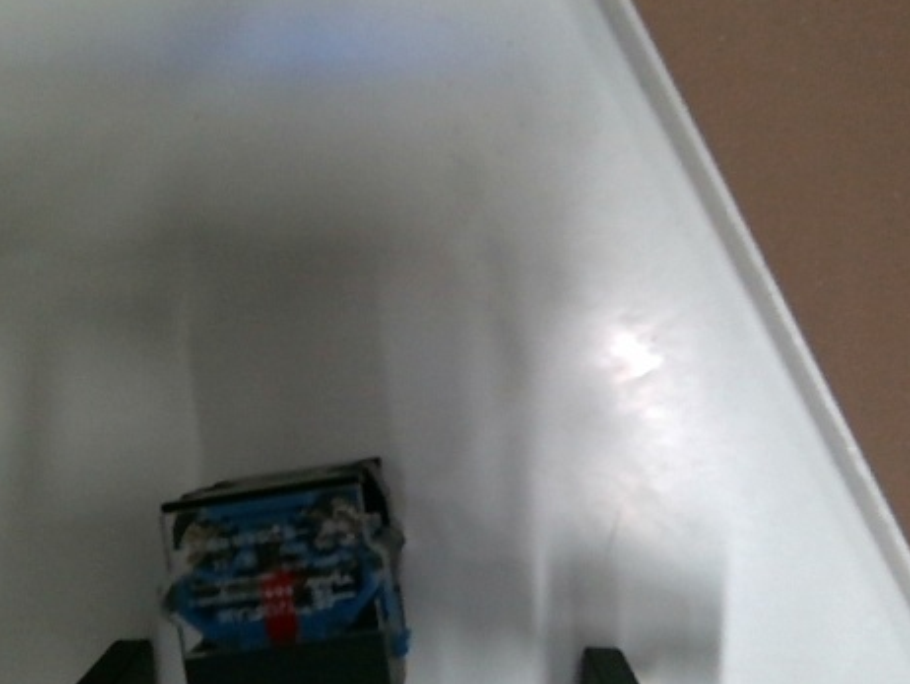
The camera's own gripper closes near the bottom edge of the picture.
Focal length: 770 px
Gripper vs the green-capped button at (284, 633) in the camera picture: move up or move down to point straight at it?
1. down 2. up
2
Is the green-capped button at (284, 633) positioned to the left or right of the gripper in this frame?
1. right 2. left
2
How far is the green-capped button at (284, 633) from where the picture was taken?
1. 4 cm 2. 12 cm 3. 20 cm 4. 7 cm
2
